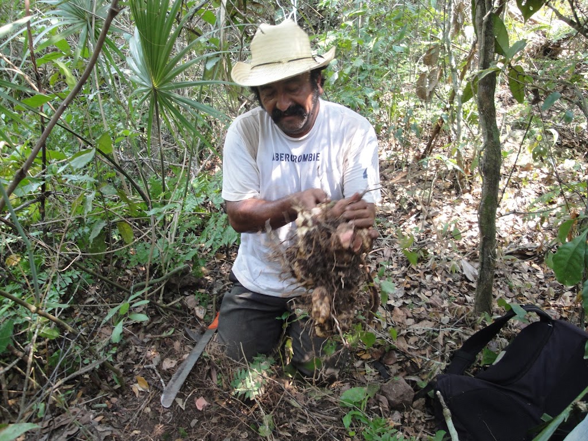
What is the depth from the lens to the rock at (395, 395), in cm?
227.3
